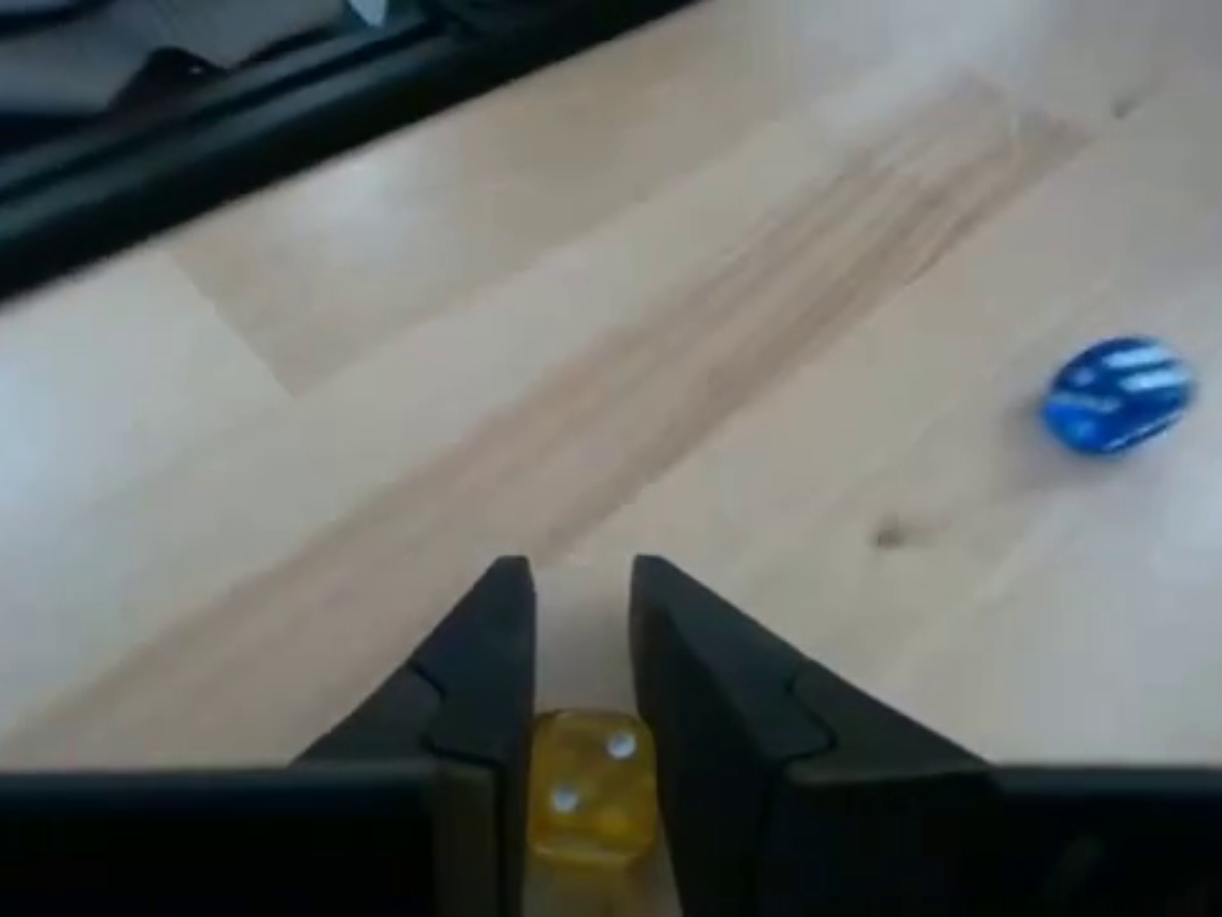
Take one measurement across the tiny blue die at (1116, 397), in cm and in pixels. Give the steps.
True span: about 1.6 cm
Opposite edges: (1089, 347), (1140, 440)
Span in pixels = sqrt((1140 - 1089)^2 + (440 - 347)^2) = 106 px
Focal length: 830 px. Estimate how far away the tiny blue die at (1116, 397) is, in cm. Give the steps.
Distance = focal length * true span / span in pixels = 830 * 1.6 / 106 = 12.5 cm
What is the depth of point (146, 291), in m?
0.14
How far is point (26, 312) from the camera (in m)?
0.14
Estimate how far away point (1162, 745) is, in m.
0.11
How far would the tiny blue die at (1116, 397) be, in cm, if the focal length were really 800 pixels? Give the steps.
Distance = focal length * true span / span in pixels = 800 * 1.6 / 106 = 12.1 cm
